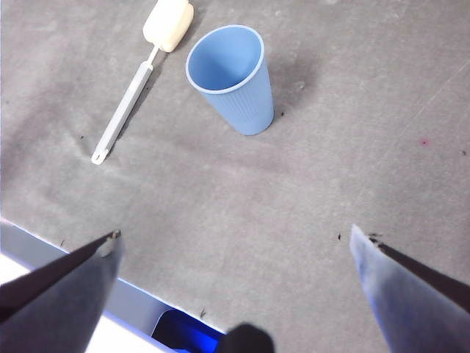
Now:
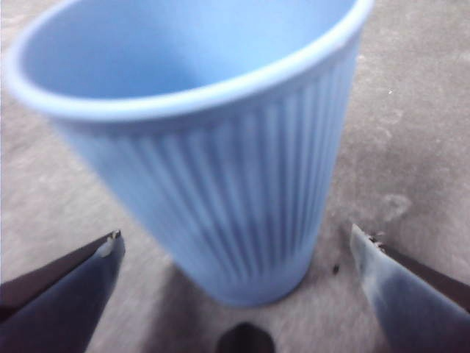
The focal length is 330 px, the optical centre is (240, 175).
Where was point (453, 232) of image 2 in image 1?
[318, 89]
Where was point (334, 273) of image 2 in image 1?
[282, 115]
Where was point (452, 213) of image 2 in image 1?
[318, 82]
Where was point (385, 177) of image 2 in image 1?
[295, 75]
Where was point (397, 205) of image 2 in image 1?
[300, 85]
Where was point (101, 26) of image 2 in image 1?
[196, 63]
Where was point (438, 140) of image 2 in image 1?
[314, 52]
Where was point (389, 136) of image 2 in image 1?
[296, 55]
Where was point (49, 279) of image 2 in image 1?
on the gripper
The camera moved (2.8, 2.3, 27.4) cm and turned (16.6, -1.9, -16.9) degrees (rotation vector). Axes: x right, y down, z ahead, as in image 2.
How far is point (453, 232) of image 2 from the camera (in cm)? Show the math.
In image 1: (318, 89)
Lens distortion: small
Corrected for the turn = (318, 89) rotated by (-16.6, 1.9, 16.9) degrees = (335, 212)
Shift in x = 335 - 453 = -118 px
Pixels from centre = 335 - 240 = 95 px
Depth = (focal length * move right - pixels from centre * move ahead) / shift = (330 * 2.8 - 95 * 27.4) / (-118) = (924 - 2603) / (-118) = -1679 / (-118) = 14.2 cm
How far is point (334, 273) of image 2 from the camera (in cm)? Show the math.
In image 1: (282, 115)
Lens distortion: small
Corrected for the turn = (282, 115) rotated by (-16.6, 1.9, 16.9) degrees = (294, 226)
Shift in y = 226 - 273 = -47 px
Pixels from centre = 226 - 175 = 51 px
Depth = (focal length * move down - pixels from centre * move ahead) / shift = (330 * 2.3 - 51 * 27.4) / (-47) = (759 - 1397.4) / (-47) = -638.4 / (-47) = 13.6 cm
